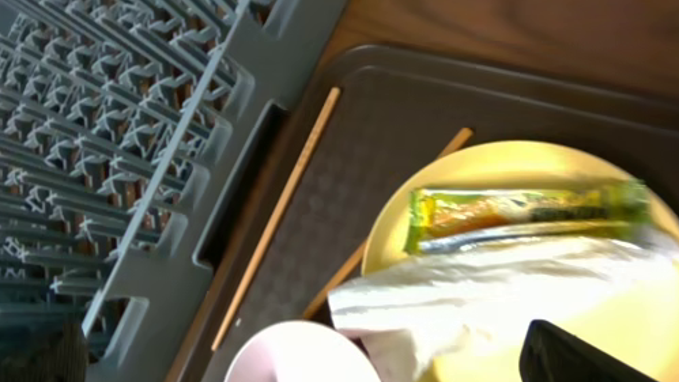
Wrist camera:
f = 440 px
Prompt: To come at the wrapper seen at <525, 212> from its side facing away from the gripper, should you approach it from its left or right, in the camera's view?
[a] right
[b] left
Response: a

Prompt: To centre the napkin seen at <481, 292>, which direction would be counterproductive to pan, left or right?
[a] left
[b] right
Response: a

